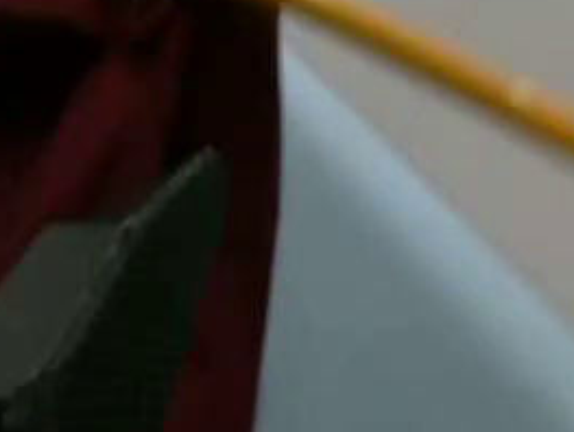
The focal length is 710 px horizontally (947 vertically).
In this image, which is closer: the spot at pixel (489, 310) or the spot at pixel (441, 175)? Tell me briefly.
That would be the spot at pixel (489, 310).

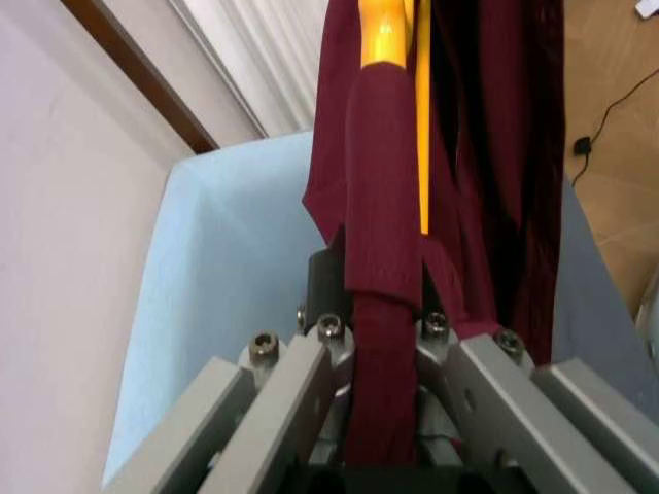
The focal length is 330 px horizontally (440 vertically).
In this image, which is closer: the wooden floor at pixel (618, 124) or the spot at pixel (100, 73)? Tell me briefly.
That would be the spot at pixel (100, 73).

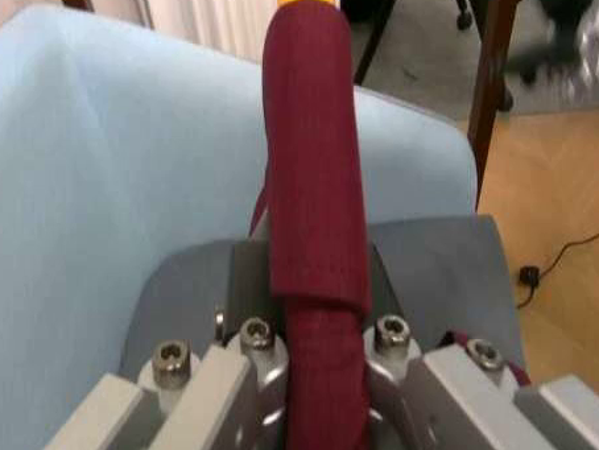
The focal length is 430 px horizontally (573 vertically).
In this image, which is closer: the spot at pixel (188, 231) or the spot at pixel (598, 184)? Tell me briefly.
That would be the spot at pixel (188, 231).

